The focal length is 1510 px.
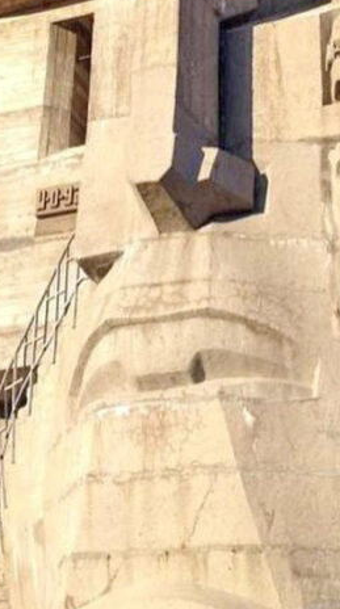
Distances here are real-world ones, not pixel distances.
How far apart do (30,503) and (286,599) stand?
8.21ft

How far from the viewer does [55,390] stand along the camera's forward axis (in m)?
9.91

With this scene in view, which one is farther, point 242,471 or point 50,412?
point 50,412

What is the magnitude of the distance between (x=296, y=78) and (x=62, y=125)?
3256 millimetres

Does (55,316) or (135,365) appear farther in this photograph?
(55,316)

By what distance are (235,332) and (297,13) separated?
2623 millimetres

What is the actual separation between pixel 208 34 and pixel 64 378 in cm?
244

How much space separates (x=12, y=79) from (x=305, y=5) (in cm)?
317

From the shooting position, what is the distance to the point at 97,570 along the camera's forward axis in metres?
8.71

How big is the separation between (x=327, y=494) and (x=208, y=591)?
841 mm

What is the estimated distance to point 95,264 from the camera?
9.59m

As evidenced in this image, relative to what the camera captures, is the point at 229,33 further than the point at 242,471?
Yes

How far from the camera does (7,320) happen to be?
39.1ft

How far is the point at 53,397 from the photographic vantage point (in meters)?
9.96

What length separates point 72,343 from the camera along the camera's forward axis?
382 inches

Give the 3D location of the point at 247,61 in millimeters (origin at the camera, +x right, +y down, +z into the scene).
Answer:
(514, -1621, 9953)

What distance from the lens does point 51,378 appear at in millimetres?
10114

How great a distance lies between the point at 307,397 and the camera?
865 cm

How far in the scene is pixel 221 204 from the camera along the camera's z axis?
9287 millimetres

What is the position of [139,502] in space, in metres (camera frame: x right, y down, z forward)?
(-0.17, 1.12, 8.69)

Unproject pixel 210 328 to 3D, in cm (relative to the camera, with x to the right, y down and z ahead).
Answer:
(24, 14, 886)
